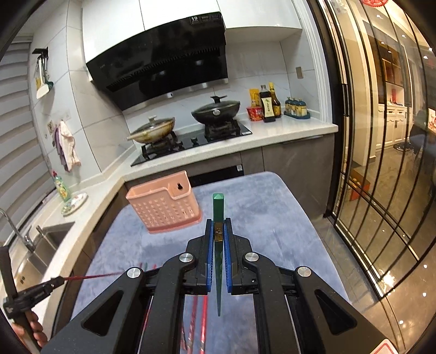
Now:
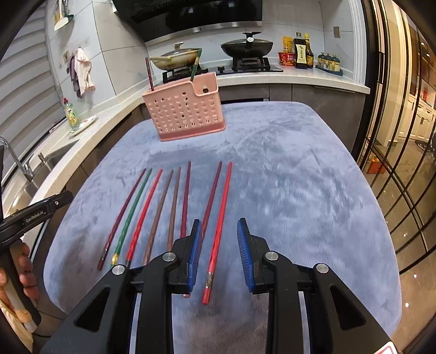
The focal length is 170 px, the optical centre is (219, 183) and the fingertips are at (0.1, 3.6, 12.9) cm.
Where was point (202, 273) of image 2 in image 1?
[197, 341]
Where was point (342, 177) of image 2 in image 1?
[301, 255]
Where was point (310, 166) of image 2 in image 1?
[273, 252]
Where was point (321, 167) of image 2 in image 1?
[283, 250]
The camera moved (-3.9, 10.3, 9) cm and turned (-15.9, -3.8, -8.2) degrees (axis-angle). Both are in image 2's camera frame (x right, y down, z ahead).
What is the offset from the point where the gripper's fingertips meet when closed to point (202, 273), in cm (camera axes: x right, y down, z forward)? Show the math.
In image 1: (197, 341)
Lens distortion: too large to triangulate
Depth: about 18.3 cm
Right of the camera: about -2.0 cm
Down from the camera: about 10.9 cm
From the fingertips = (right, down, depth) - fingertips = (-2.0, 10.9, 18.3) - (0.1, 3.6, 12.9) = (-2.1, 7.3, 5.4) cm
Would the fingertips close on that exact spot? no
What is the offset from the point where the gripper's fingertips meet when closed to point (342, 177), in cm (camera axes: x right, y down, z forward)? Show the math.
In image 1: (301, 255)
Lens distortion: too large to triangulate
Depth: about 24.2 cm
Right of the camera: about 21.9 cm
Down from the camera: about -1.0 cm
From the fingertips = (right, down, depth) - fingertips = (21.9, -1.0, 24.2) - (0.1, 3.6, 12.9) = (21.8, -4.6, 11.3) cm
Would the fingertips close on that exact spot? no
